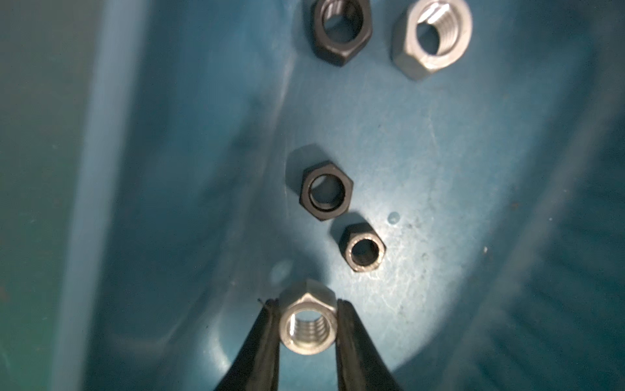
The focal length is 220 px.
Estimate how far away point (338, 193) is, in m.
0.096
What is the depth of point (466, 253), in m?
0.108
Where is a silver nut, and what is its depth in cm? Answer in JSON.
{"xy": [446, 14], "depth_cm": 7.9}
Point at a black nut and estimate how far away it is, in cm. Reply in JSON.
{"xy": [324, 209], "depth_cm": 9.1}
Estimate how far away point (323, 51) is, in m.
0.081
